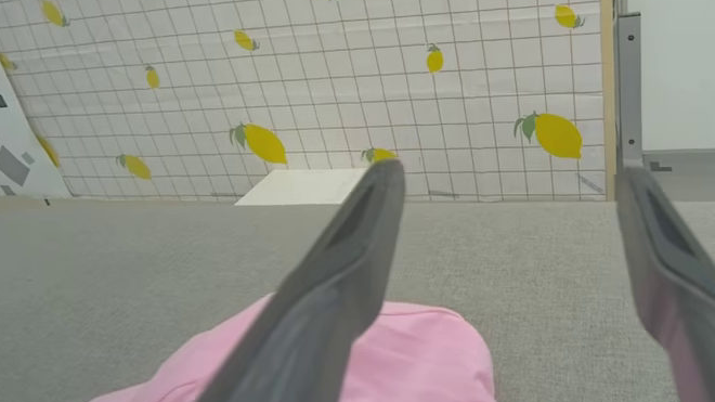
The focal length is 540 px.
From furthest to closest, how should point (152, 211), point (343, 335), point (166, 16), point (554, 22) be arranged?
point (166, 16), point (554, 22), point (152, 211), point (343, 335)

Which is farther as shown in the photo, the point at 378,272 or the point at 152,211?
the point at 152,211

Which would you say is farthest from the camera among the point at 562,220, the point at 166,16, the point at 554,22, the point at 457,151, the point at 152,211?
the point at 166,16

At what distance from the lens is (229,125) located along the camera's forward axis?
1.16 meters

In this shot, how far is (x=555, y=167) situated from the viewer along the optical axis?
2.985 feet

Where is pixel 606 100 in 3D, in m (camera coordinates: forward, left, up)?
(0.809, -0.404, 0.161)

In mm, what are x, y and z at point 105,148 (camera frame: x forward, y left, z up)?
(1337, 543, 122)

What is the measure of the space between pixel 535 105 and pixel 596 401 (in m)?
0.68

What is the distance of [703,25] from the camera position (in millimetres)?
811

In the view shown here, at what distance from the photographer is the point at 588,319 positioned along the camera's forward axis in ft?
1.01

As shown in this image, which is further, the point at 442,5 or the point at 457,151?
the point at 457,151

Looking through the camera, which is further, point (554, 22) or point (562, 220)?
point (554, 22)

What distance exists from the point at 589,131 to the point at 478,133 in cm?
19.9

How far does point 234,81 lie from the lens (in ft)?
3.60

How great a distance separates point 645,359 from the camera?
0.27 m

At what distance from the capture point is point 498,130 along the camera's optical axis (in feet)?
3.02

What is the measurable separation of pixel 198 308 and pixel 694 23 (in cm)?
88.5

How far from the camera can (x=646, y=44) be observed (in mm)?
870

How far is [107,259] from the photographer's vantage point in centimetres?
52.2

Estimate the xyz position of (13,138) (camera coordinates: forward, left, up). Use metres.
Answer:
(1.437, 0.783, 0.155)

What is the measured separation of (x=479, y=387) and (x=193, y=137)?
1.06 meters

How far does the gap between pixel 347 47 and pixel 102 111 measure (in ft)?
2.00

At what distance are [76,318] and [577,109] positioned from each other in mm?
719
